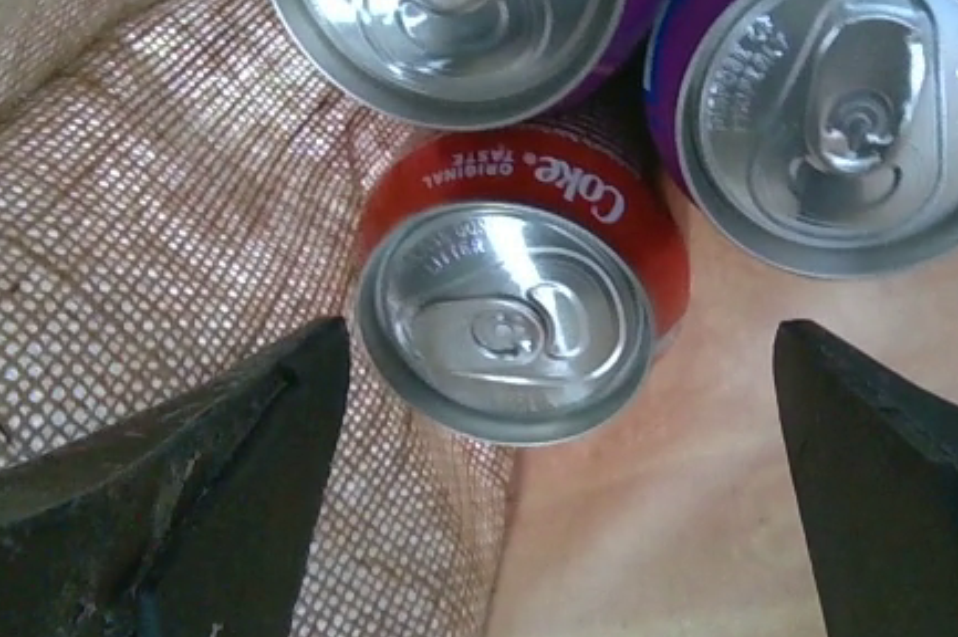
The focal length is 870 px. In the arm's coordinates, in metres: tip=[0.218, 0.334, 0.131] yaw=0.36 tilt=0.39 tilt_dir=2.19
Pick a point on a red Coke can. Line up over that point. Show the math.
Red Coke can: pixel (507, 306)
Where the gripper would land: (563, 314)
Offset right in the picture ≈ -0.010 m
Offset up in the picture ≈ 0.002 m
Picture right, in the arm's axes = (cos(yaw), sin(yaw)) = (cos(0.36), sin(0.36)) = (0.936, 0.352)
Picture up, in the arm's axes = (-sin(yaw), cos(yaw)) = (-0.352, 0.936)
Move = offset right × picture right + offset up × picture up = -0.010 × (0.936, 0.352) + 0.002 × (-0.352, 0.936) = (-0.010, -0.002) m
Target = tip + move = (0.218, 0.334) + (-0.010, -0.002) = (0.208, 0.332) m
Length of the move = √((-0.010)² + (-0.002)²) = 0.010 m
Already lined up (within 0.02 m)? 0.010 < 0.02, so yes
